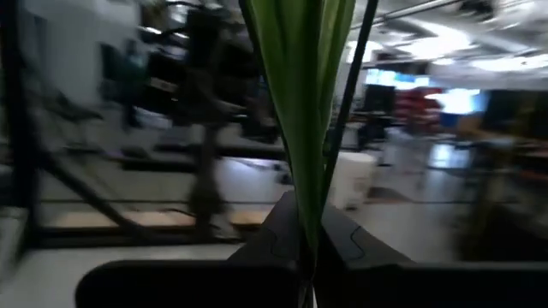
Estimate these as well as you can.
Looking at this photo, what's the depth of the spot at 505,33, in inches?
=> That's 160.5 inches.
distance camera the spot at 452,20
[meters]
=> 4.367 meters from the camera.
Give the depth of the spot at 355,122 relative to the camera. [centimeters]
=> Around 505.2 centimeters.
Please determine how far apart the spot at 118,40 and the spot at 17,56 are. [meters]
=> Around 4.909 meters, point to point.
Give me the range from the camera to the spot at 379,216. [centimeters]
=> 317.5 centimeters, roughly.
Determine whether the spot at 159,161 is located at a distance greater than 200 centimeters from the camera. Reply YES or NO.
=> NO
